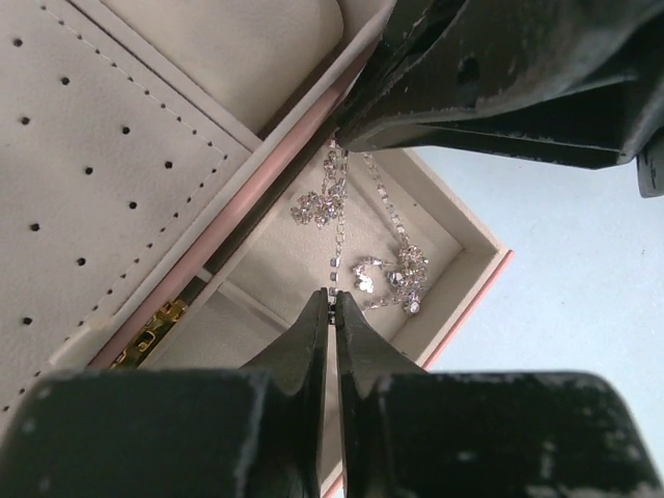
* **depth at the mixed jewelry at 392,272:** 180 mm.
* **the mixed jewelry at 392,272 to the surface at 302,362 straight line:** 100 mm.
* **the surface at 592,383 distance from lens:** 35 mm.
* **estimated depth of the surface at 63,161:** 88 mm.
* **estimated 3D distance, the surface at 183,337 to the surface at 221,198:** 87 mm.
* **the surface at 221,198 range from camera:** 92 mm.
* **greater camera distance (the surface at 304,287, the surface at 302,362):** The surface at 304,287.
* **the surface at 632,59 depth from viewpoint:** 52 mm.
